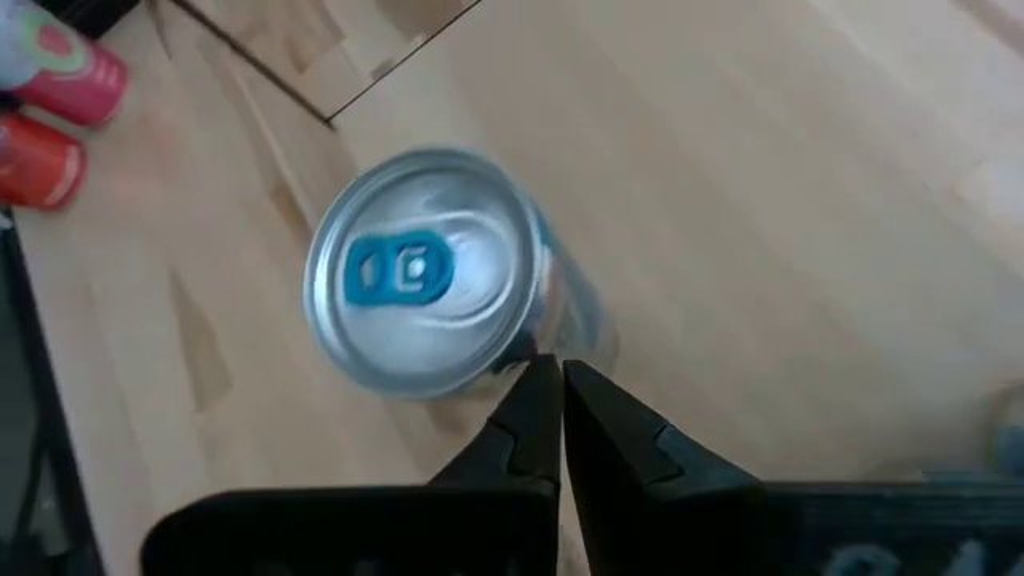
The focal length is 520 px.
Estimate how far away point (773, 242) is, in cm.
21.4
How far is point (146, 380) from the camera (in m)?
0.349
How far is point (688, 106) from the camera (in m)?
0.237
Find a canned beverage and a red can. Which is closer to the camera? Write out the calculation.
Canned beverage: pixel (450, 293), depth ≈ 10.5 cm
Red can: pixel (40, 152), depth ≈ 37.5 cm
Comparison: 10.5 < 37.5
Closer: canned beverage
